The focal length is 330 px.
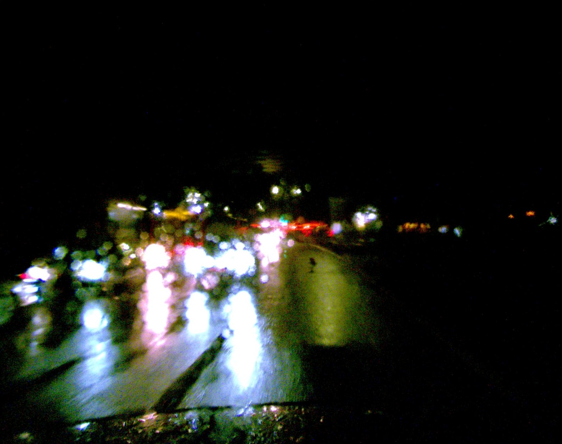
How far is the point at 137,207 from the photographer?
22.8 metres

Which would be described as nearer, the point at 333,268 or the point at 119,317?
the point at 119,317

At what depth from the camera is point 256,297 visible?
8.75 metres

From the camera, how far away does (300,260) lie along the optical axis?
1901 centimetres

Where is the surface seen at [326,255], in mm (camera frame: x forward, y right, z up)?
(22241, 3121, -2253)

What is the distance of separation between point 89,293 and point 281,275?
6.17 metres

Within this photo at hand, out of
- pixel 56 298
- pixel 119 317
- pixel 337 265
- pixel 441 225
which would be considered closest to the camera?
pixel 119 317

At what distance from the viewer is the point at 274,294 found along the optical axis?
908cm

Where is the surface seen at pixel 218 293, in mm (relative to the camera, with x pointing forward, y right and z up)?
(10324, -1865, -2162)

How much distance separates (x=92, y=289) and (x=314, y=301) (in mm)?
6087

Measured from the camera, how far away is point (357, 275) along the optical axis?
11.8 metres

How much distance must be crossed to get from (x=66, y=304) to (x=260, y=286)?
16.7ft

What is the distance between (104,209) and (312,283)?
13983 millimetres

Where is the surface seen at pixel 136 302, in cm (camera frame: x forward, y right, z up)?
(909, -371, -210)

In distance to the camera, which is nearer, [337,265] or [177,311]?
[177,311]

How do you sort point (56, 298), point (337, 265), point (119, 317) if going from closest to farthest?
point (119, 317)
point (56, 298)
point (337, 265)

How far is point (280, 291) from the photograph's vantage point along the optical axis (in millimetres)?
9610

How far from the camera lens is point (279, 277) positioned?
12.4 meters

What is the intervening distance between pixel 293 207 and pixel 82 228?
51451 mm

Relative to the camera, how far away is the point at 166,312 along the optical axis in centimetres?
785

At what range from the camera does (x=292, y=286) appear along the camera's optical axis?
1043cm

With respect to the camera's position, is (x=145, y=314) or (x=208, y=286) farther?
(x=208, y=286)

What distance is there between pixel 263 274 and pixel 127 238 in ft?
38.7
